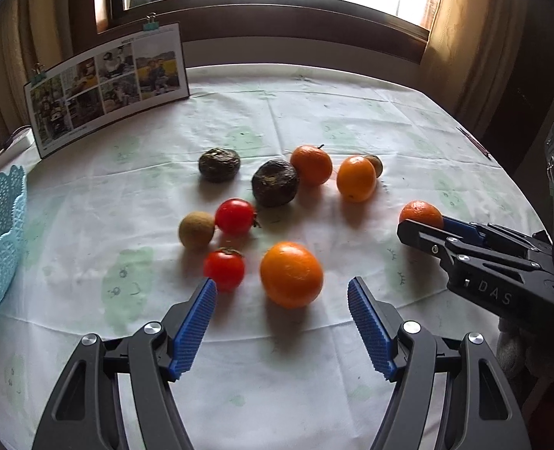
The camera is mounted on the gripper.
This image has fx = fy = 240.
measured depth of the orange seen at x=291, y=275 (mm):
125
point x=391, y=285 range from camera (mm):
142
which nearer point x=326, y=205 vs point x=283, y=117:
point x=326, y=205
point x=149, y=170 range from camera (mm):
207
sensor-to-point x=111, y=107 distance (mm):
272
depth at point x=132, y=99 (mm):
286
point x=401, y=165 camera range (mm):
228
